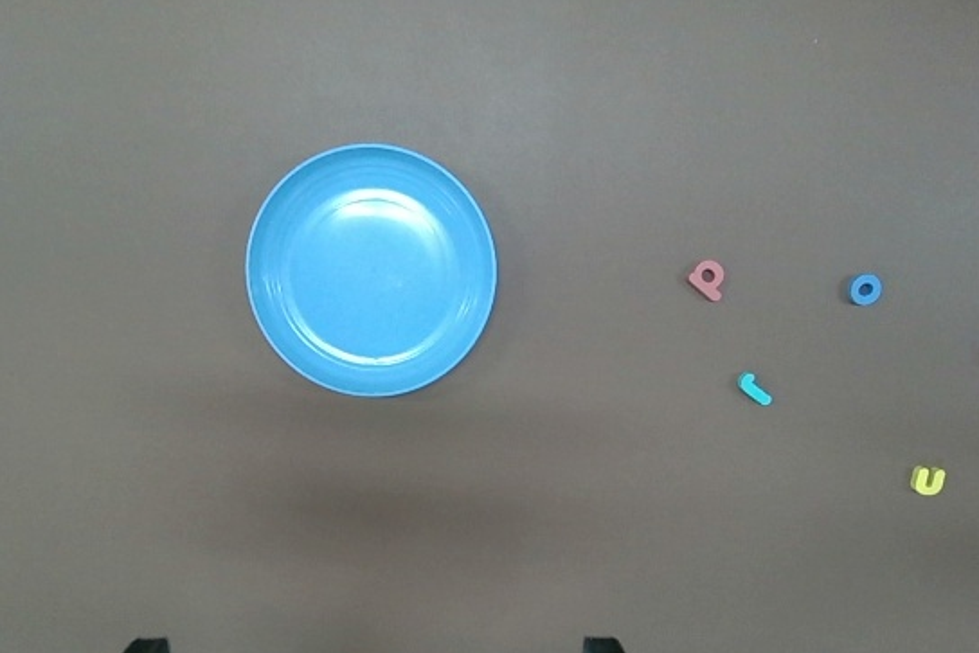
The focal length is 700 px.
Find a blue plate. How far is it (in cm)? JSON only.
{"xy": [371, 272], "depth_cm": 56.9}
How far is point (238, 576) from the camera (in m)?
0.636
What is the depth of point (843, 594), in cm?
63.1
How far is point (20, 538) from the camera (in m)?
0.632
